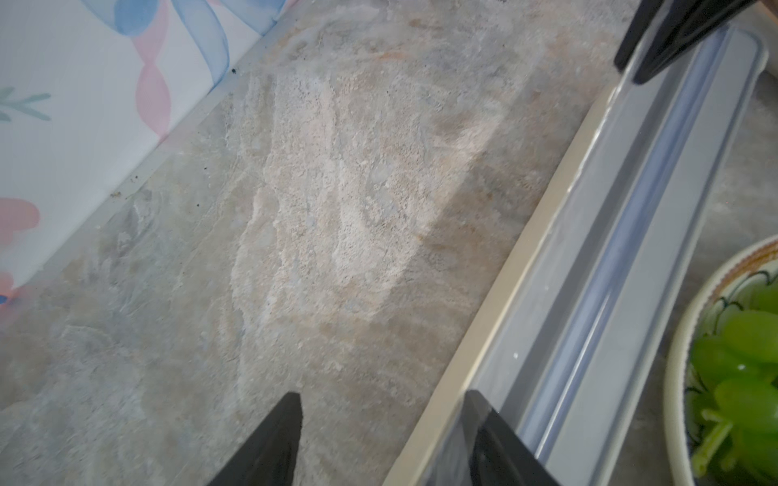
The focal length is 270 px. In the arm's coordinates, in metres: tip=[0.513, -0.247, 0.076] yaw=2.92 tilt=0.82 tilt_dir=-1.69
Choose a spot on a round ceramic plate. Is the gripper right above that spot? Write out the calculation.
Round ceramic plate: pixel (701, 319)
Spot straight below the gripper: (395, 382)
Gap right in the image ≈ 0.143 m
Gap up in the image ≈ 0.028 m
Image right, in the arm's axes = (cos(yaw), sin(yaw)) = (cos(2.92), sin(2.92)) = (-0.976, 0.220)
Image up, in the arm's axes = (-sin(yaw), cos(yaw)) = (-0.220, -0.976)
Move = gap right × image right + gap up × image up = 0.143 × (-0.976, 0.220) + 0.028 × (-0.220, -0.976) = (-0.146, 0.004) m
Goal = tip + move = (0.513, -0.247) + (-0.146, 0.004) = (0.367, -0.243) m
Distance to move = √((-0.146)² + 0.004²) = 0.146 m
Lined up (within 0.02 m)? 0.146 ≥ 0.02, so no
